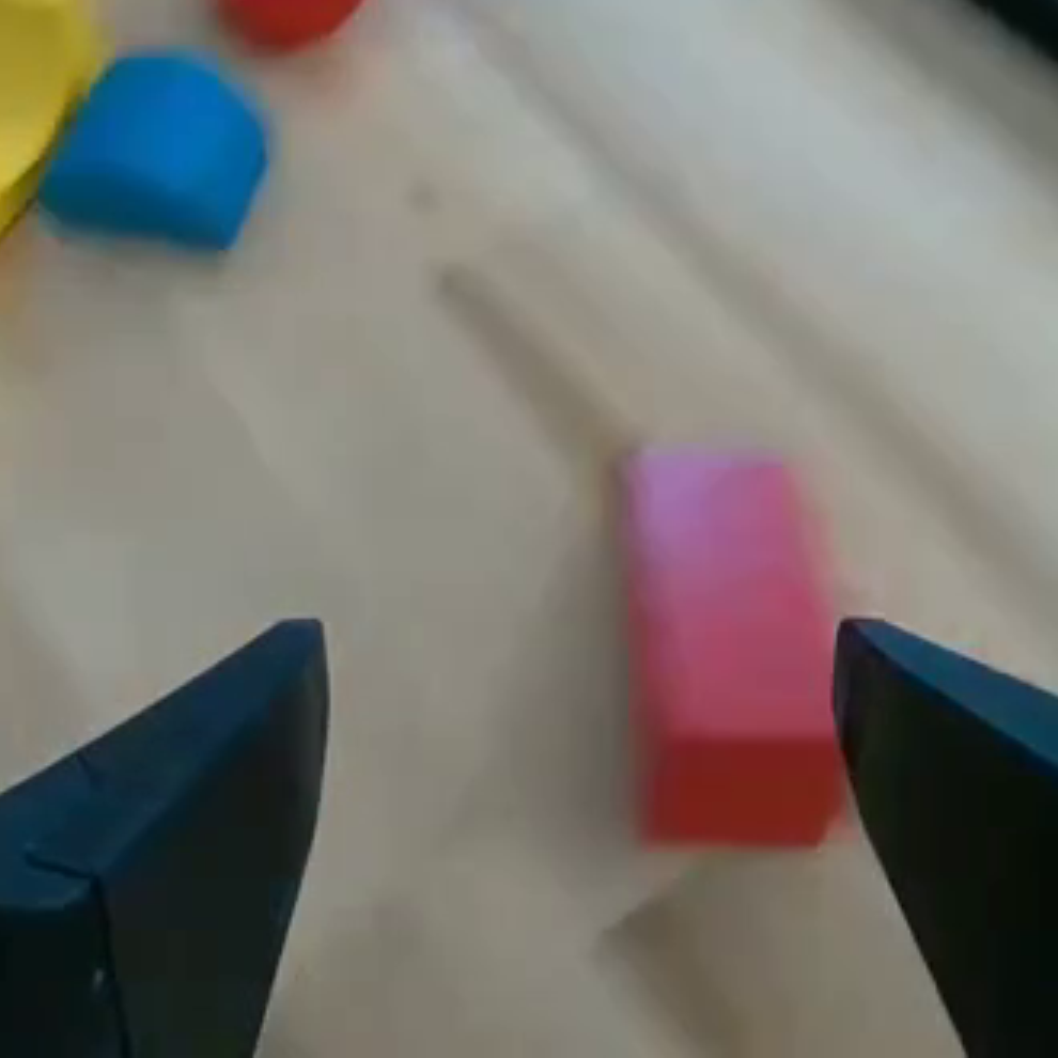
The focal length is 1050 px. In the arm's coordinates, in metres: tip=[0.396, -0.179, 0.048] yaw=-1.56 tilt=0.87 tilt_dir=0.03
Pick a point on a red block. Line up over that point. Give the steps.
Red block: pixel (729, 649)
Spot straight below the gripper: (571, 784)
Gap right in the picture ~ 0.021 m
Gap up in the picture ~ 0.014 m
Picture right, in the arm's axes = (cos(yaw), sin(yaw)) = (cos(-1.56), sin(-1.56)) = (0.011, -1.000)
Picture up, in the arm's axes = (-sin(yaw), cos(yaw)) = (1.000, 0.011)
Move = gap right * picture right + gap up * picture up = 0.021 * (0.011, -1.000) + 0.014 * (1.000, 0.011) = (0.014, -0.021) m
Target = tip + move = (0.396, -0.179) + (0.014, -0.021) = (0.410, -0.200) m
Distance to move = sqrt(0.014**2 + (-0.021)**2) = 0.025 m
Lined up before moving (within 0.02 m)? 0.025 >= 0.02, so no
